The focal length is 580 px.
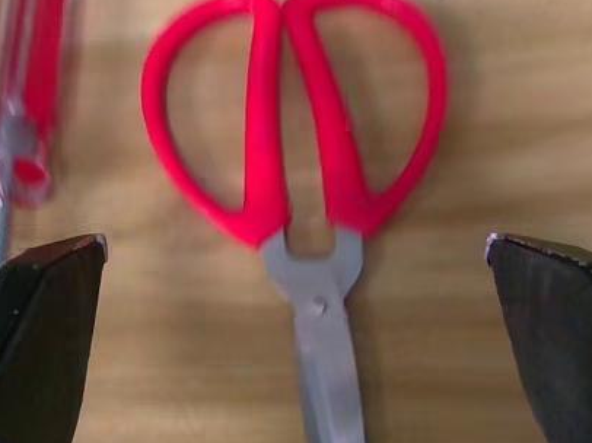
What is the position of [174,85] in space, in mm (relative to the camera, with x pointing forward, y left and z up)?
(155, 34, 38)

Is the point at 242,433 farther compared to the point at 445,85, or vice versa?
the point at 445,85

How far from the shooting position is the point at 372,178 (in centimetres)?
14.2

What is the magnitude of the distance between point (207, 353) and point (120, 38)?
0.096 m

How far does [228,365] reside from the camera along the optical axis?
124mm

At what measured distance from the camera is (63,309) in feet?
0.257

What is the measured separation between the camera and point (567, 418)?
0.082 m

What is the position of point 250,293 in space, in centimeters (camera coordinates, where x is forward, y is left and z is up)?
(13.1, 1.1, -1.6)

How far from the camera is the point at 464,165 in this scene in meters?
0.141

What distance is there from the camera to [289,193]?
5.56 inches

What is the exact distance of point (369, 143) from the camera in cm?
14.6

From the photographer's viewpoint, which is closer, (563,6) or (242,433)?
(242,433)

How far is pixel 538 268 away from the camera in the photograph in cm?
9.1

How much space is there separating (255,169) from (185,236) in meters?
0.023

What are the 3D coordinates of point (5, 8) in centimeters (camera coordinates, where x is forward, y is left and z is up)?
(15.0, 8.0, 5.9)

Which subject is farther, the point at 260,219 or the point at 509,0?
the point at 509,0

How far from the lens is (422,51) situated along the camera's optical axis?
0.498ft

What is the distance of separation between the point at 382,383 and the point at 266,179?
53mm

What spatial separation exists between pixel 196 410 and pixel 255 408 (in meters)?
0.013

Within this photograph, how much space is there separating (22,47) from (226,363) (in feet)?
0.326
